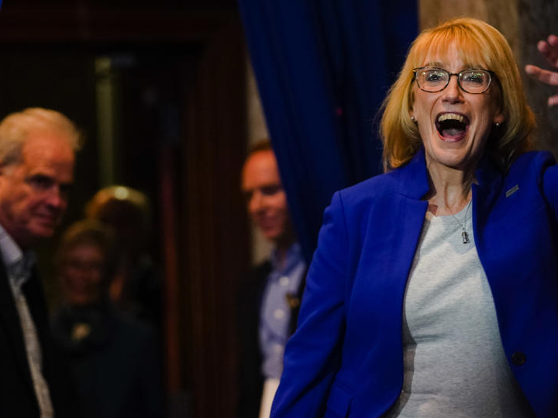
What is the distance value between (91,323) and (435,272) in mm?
5143

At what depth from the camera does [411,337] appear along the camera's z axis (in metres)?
4.25

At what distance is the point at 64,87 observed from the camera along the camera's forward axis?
16.8 m

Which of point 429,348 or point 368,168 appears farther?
point 368,168

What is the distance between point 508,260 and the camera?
4.18 metres

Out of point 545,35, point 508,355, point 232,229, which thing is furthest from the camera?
point 232,229

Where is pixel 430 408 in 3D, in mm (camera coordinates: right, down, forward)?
(308, 406, 4191)

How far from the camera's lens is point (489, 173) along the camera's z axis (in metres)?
4.49

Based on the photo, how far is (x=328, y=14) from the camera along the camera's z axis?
6058 millimetres

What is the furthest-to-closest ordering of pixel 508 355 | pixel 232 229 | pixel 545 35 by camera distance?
1. pixel 232 229
2. pixel 545 35
3. pixel 508 355

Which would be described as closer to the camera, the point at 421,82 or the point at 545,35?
the point at 421,82

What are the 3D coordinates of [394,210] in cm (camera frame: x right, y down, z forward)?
(25, 0, 446)

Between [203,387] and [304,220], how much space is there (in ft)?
16.7

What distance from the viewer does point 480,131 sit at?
14.6ft

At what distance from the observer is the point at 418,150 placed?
4746mm

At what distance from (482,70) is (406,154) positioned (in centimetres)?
43

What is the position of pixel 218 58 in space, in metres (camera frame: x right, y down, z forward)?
(-0.31, -0.77, 10.53)

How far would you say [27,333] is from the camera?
6407 mm

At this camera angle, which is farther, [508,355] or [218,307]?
[218,307]

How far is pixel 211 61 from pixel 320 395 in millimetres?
6340

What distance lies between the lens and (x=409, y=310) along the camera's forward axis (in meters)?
4.23

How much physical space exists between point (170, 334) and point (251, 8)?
850 centimetres

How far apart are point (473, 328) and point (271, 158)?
3595 millimetres
